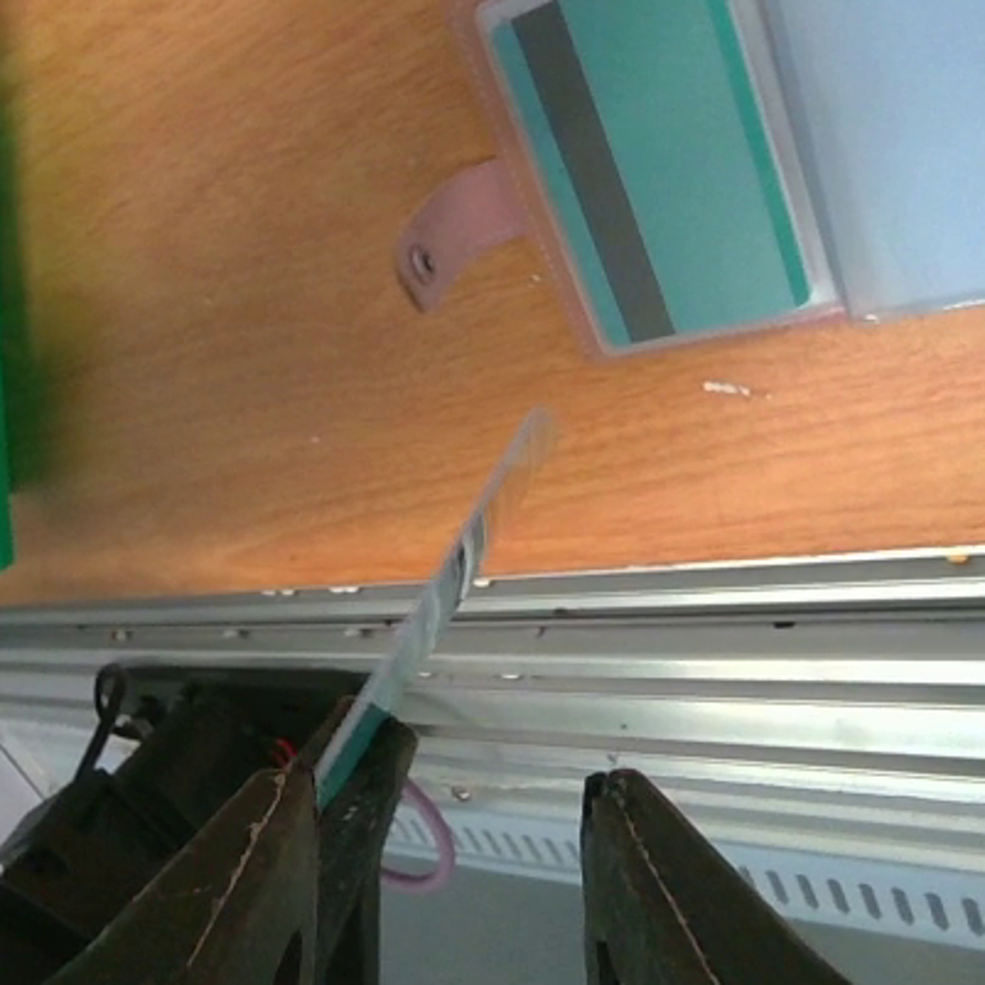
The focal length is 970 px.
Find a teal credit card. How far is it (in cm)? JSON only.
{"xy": [627, 74], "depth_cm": 21.7}
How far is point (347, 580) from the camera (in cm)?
39.3
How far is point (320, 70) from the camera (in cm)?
26.3
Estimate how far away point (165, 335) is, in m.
0.359
